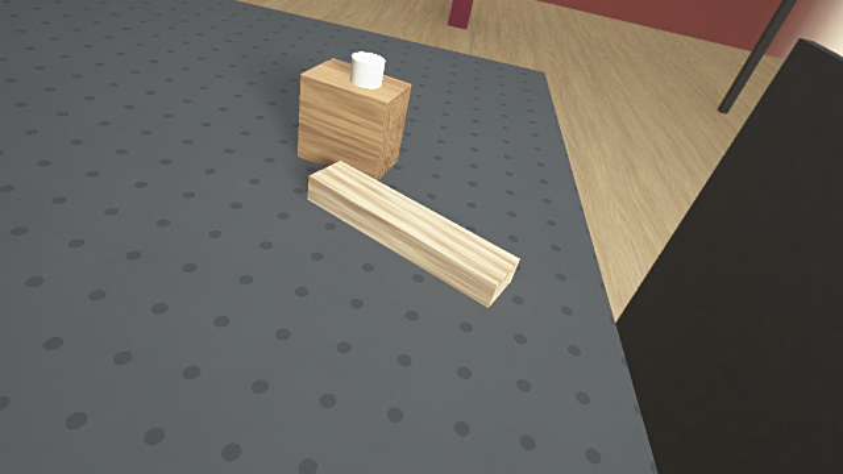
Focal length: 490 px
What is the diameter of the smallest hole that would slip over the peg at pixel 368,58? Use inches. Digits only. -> 0.9
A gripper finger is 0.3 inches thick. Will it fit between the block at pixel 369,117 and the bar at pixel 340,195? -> yep
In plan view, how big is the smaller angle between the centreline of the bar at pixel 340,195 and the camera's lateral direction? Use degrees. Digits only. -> 34
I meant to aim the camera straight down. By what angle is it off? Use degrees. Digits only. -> 53
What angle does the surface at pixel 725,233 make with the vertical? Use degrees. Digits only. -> 0
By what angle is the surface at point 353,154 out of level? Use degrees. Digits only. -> 90
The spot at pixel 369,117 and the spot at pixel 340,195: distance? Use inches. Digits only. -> 2.5
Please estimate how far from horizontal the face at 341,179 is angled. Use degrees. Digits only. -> 0
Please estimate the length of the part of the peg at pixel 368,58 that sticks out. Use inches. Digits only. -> 0.7
